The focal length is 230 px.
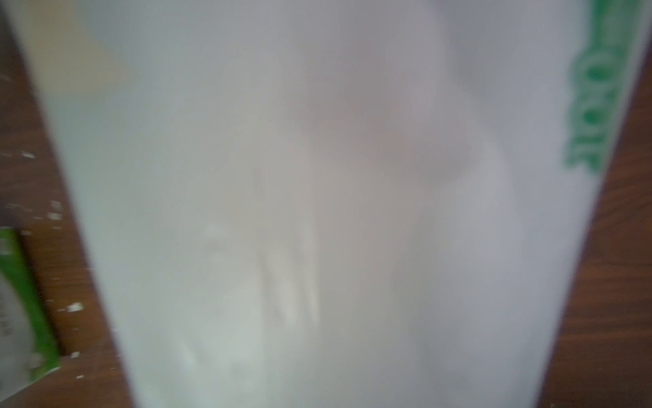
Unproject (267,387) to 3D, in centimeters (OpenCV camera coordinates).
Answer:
(-6.5, 16.3, 21.9)

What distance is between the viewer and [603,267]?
0.17 metres

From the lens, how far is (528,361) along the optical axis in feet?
0.63

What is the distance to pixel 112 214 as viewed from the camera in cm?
20.6

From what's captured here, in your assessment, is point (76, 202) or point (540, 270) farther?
point (76, 202)

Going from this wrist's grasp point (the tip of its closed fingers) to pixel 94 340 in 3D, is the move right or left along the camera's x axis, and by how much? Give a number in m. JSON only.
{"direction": "left", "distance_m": 0.243}

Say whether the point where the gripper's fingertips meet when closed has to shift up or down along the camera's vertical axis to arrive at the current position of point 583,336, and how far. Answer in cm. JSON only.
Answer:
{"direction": "down", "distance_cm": 4.7}

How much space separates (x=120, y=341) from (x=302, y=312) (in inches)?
7.43

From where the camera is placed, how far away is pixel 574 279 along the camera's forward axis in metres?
0.18

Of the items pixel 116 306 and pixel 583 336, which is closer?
pixel 583 336

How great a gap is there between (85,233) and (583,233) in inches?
16.73

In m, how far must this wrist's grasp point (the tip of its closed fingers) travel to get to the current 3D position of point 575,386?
0.23

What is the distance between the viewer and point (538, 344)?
0.617ft

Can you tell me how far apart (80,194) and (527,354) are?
41.0 centimetres

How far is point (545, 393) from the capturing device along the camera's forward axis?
0.19 meters

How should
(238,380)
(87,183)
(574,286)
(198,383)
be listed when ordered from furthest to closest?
1. (198,383)
2. (87,183)
3. (574,286)
4. (238,380)

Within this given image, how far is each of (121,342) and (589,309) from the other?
41.7 cm

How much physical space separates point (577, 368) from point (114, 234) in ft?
1.34

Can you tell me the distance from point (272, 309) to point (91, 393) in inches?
8.61

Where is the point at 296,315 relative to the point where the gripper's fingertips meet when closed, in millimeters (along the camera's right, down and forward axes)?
(-36, 43, 112)

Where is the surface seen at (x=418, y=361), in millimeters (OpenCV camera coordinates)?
(25, 44, 69)

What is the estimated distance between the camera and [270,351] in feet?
0.30

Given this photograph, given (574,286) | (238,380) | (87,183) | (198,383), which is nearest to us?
(238,380)

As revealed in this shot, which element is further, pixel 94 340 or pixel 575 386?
pixel 94 340

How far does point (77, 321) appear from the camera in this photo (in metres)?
0.23

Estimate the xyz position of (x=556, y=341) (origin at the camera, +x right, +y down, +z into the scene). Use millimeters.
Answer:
(178, 103, 184)

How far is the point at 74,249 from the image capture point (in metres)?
0.22
